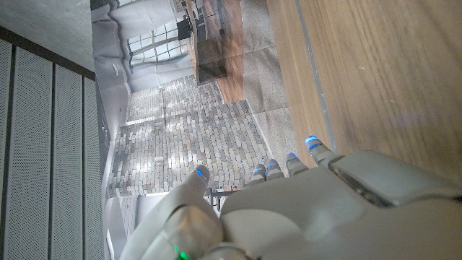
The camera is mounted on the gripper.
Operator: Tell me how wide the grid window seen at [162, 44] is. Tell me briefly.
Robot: Just about 144 millimetres.
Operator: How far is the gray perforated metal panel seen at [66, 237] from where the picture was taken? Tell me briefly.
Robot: Somewhere near 1131 millimetres.
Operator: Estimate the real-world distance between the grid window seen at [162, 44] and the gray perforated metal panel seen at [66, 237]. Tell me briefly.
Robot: ~1410 millimetres
